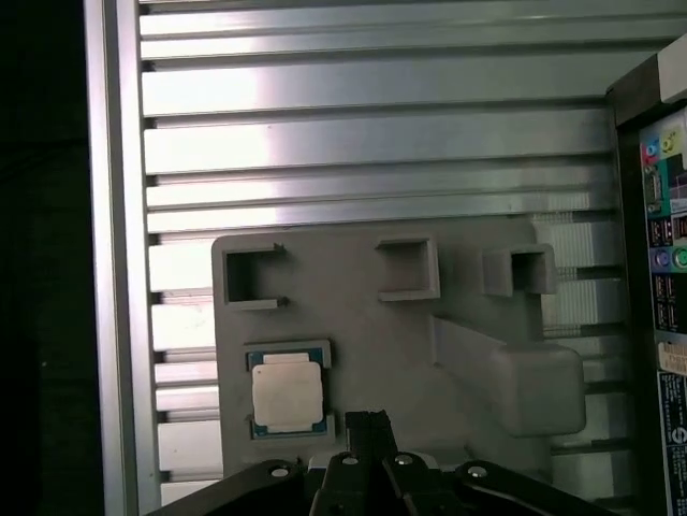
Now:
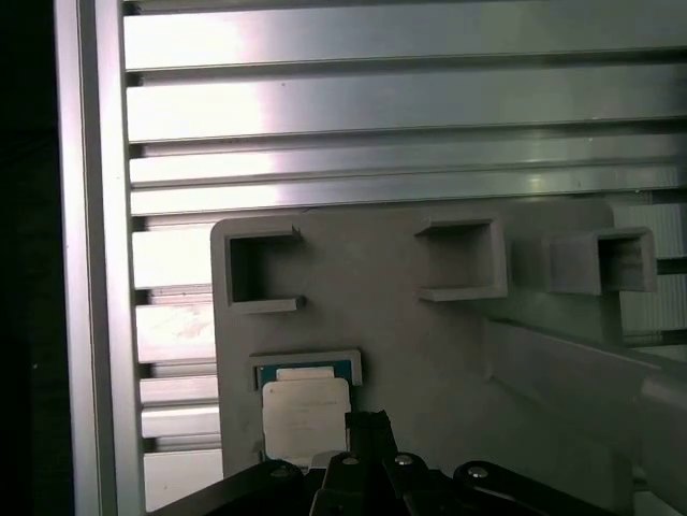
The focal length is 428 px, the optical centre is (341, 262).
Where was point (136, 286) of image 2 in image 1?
[152, 289]
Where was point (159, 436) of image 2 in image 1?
[170, 410]
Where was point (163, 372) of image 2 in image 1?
[173, 358]
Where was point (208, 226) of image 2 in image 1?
[210, 241]
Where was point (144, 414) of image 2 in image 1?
[158, 392]
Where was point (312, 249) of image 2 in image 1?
[293, 260]
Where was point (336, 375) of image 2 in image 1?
[310, 360]
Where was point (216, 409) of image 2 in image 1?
[216, 388]
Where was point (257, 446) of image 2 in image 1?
[248, 417]
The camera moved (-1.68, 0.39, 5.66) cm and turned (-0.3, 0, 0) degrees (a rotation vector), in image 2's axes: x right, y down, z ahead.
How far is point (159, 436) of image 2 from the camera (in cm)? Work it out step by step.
Same point in image 1: (170, 410)
Lens distortion: small
Without the rotation = (170, 410) rotated by (0.3, 0, 0) degrees = (170, 407)
Shift in y = 407 - 436 = -29 px
Pixels from centre = 407 - 262 = 145 px
Depth = (focal length × move down - pixels from centre × move ahead) / shift = (428 × 0.39 - 145 × 5.66) / (-29) = (166.92 - 820.7) / (-29) = -653.78 / (-29) = 22.5 cm
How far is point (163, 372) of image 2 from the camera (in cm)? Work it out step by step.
Same point in image 1: (173, 358)
Lens distortion: small
Without the rotation = (173, 358) rotated by (0.3, 0, 0) degrees = (173, 356)
Shift in y = 356 - 372 = -16 px
Pixels from centre = 356 - 262 = 94 px
Depth = (focal length × move down - pixels from centre × move ahead) / shift = (428 × 0.39 - 94 × 5.66) / (-16) = (166.92 - 532.04) / (-16) = -365.12 / (-16) = 22.8 cm
